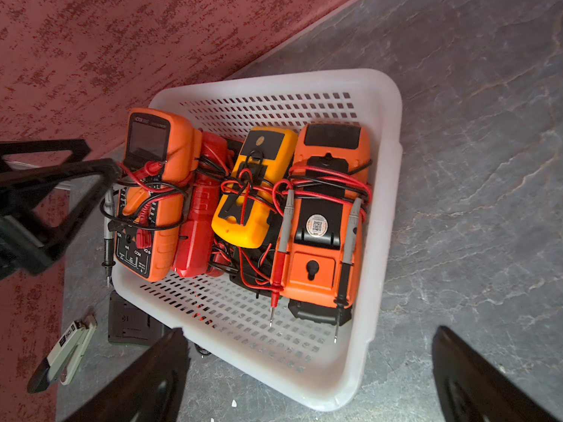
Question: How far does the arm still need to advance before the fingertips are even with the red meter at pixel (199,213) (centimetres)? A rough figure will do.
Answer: 21

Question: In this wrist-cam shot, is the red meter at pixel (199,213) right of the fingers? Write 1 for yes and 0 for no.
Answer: 0

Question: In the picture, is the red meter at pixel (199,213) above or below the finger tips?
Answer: above

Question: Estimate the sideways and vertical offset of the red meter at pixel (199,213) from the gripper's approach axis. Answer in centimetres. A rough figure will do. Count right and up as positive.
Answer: [-13, -6]

